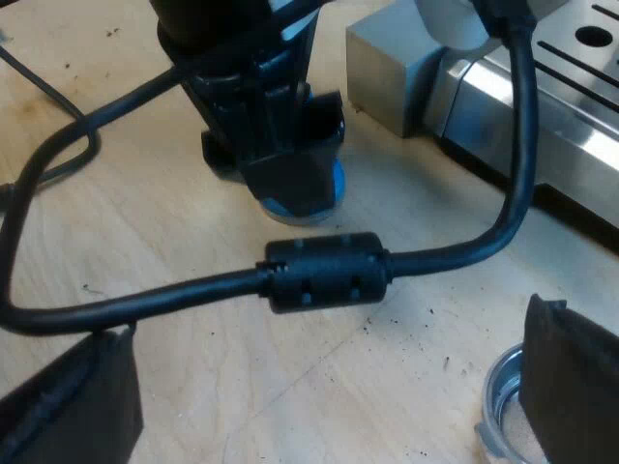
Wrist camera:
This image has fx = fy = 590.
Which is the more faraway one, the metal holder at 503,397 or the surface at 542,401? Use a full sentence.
Between the metal holder at 503,397 and the surface at 542,401, the more distant from the lens is the metal holder at 503,397.

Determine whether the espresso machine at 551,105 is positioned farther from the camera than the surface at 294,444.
yes

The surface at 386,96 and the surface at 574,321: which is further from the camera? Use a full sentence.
Of the surface at 386,96 and the surface at 574,321, the camera is farther from the surface at 386,96.

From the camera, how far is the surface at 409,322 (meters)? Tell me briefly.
The depth of the surface at 409,322 is 0.283 metres.

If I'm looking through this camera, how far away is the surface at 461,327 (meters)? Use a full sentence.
From where the picture was taken, the surface at 461,327 is about 0.280 metres away.

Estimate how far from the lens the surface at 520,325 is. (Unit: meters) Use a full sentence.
The camera is separated from the surface at 520,325 by 0.281 metres.

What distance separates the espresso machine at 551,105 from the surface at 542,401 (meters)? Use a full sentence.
As the crow flies, the espresso machine at 551,105 to the surface at 542,401 is 0.222 metres.

